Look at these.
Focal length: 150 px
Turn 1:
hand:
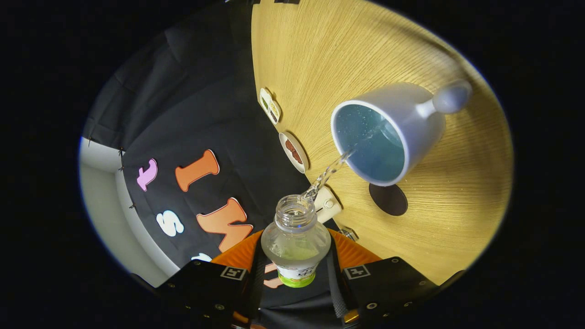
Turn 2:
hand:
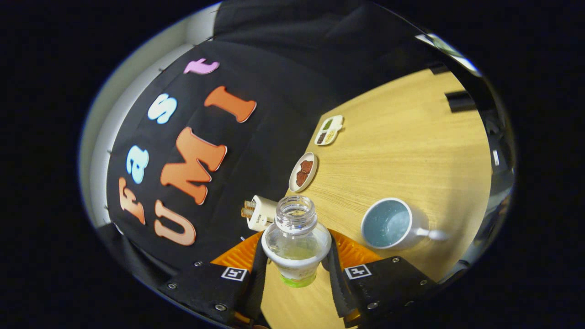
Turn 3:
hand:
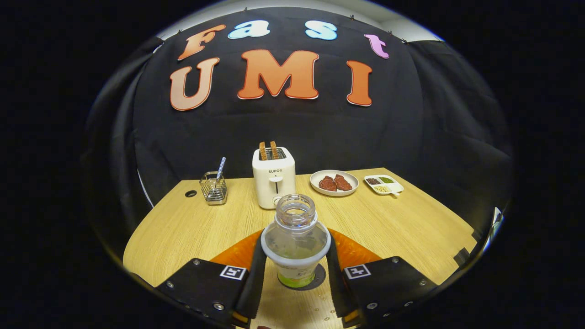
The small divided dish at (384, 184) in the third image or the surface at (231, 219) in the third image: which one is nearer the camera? the surface at (231, 219) in the third image
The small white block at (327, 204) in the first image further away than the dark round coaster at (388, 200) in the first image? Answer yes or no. yes
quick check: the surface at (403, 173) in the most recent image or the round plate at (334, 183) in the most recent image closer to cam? the round plate at (334, 183) in the most recent image
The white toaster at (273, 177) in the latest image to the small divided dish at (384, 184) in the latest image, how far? 46 cm
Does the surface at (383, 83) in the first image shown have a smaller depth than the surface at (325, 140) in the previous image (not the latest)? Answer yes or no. yes
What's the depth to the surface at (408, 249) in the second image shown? 18 cm
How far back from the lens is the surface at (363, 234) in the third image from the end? 56 cm
